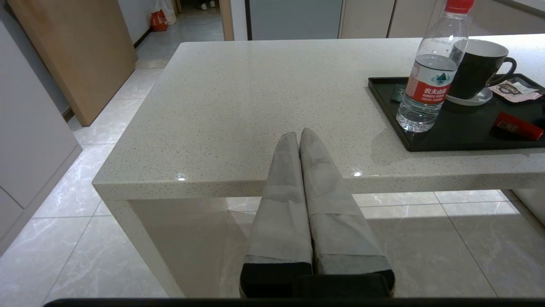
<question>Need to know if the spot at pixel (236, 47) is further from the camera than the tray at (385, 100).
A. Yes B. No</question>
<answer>A</answer>
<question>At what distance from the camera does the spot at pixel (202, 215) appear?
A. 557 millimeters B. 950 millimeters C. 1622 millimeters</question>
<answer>B</answer>
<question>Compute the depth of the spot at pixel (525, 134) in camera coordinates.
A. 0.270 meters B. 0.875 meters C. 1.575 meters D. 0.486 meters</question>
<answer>D</answer>
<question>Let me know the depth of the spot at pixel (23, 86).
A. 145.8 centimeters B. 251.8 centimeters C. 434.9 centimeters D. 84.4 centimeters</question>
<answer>A</answer>
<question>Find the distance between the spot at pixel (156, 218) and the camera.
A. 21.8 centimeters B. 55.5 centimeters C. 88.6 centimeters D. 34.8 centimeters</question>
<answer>B</answer>
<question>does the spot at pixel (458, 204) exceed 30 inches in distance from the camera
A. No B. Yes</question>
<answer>B</answer>
